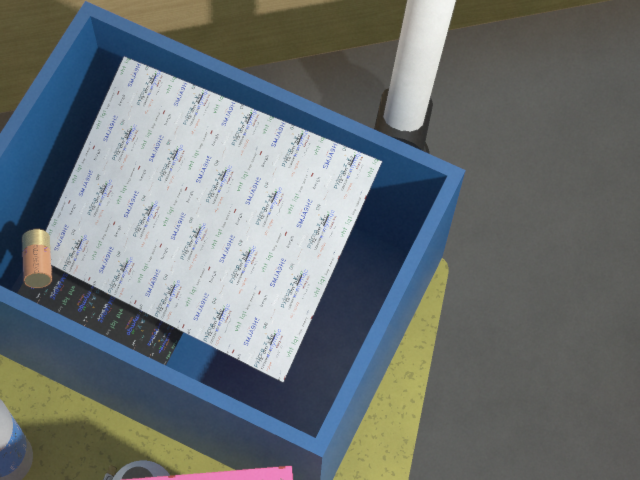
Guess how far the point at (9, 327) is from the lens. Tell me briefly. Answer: From the viewpoint of this photo, the point at (9, 327) is 4.5 ft away.
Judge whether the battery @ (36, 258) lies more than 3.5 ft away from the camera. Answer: yep
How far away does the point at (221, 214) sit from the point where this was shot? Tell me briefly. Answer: From where the picture was taken, the point at (221, 214) is about 4.4 ft away.
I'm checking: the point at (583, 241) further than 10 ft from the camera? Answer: nope
